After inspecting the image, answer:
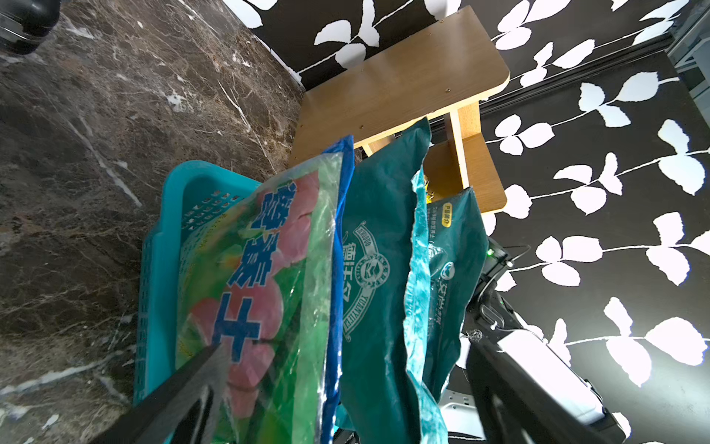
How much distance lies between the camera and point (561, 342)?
0.711 m

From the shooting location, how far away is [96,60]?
0.247 metres

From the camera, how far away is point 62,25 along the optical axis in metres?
0.228

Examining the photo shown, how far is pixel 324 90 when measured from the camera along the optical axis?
59.7 cm

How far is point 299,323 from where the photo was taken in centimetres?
10.8

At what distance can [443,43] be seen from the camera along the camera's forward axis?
18.15 inches

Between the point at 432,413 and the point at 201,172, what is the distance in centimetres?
22.5

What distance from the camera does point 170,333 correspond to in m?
0.153

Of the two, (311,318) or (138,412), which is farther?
(311,318)

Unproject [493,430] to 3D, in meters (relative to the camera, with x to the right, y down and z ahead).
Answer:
(0.050, 0.068, 0.085)

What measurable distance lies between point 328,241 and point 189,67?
37.1 centimetres

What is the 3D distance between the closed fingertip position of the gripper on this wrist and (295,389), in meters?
0.027

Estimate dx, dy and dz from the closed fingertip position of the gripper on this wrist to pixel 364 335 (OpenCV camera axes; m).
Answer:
(0.009, 0.015, 0.050)

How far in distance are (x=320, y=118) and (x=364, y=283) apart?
0.446 meters

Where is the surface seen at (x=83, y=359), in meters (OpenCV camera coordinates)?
(-0.206, 0.105, 0.193)

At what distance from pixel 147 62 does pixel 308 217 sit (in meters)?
0.323

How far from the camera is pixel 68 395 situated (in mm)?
183

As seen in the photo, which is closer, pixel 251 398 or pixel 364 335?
pixel 251 398

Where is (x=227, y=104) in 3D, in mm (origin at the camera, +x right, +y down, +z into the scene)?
(-191, -165, 394)

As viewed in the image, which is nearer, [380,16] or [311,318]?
[311,318]

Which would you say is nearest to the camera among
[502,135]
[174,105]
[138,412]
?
[138,412]

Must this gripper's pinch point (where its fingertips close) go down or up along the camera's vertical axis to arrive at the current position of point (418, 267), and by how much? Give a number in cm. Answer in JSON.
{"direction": "up", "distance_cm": 2.0}

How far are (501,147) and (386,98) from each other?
60.8cm

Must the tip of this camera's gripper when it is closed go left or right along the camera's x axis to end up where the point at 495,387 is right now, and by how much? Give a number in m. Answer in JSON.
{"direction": "right", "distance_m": 0.050}

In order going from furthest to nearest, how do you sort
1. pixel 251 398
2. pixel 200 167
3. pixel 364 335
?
pixel 200 167 → pixel 364 335 → pixel 251 398

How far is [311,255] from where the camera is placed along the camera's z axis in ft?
0.382

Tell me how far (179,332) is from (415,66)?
506 millimetres
